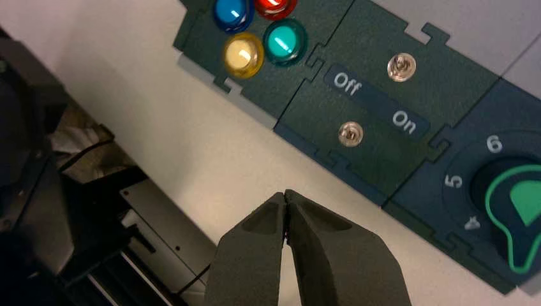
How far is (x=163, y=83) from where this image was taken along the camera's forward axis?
0.340 meters

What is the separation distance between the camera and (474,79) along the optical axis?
0.168 metres

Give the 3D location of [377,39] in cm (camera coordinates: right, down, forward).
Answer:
(7.2, -7.5, 18.0)

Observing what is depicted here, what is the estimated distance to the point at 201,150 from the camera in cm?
34.1

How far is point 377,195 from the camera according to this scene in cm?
20.0

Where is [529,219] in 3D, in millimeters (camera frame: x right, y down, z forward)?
(148, 39, 154)

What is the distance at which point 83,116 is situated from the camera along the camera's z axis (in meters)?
0.405

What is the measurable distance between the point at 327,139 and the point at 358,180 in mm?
38

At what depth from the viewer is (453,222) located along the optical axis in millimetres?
186

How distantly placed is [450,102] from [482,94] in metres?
0.018

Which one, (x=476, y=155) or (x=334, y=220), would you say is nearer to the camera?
(x=334, y=220)

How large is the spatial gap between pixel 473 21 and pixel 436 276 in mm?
247

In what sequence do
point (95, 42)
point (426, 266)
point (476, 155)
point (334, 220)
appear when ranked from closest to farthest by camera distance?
point (334, 220)
point (476, 155)
point (426, 266)
point (95, 42)

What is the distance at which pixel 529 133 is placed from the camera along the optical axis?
164 mm

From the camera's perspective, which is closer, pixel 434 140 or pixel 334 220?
pixel 334 220

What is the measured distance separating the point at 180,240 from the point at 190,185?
0.210 metres

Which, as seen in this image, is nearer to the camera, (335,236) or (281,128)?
(335,236)

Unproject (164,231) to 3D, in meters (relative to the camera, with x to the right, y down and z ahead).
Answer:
(-0.196, 0.150, 0.507)

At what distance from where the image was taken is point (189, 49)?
22.4 centimetres

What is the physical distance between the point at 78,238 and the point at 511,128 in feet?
1.369

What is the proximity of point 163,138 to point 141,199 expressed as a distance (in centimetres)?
23.1

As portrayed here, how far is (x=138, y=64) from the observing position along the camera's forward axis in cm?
34.6

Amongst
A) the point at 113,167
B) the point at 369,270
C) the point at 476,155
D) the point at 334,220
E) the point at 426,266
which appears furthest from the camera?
the point at 113,167
